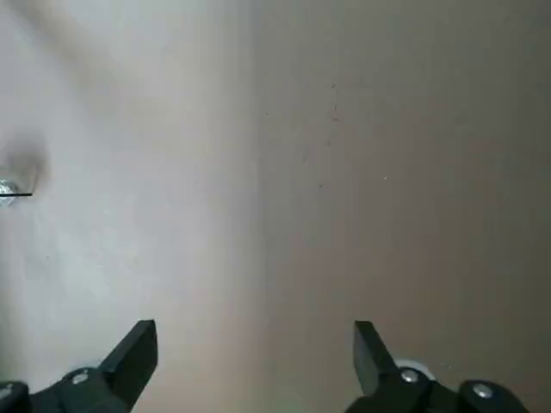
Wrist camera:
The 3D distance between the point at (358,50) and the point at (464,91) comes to 18.8 centimetres.
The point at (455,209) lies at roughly 57.6 centimetres from the camera.
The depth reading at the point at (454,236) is 58.3 centimetres.
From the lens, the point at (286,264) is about 61.1 centimetres away.
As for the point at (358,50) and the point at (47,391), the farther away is the point at (358,50).
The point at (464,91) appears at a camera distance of 54.8 centimetres.
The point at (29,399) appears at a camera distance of 9.4 centimetres.
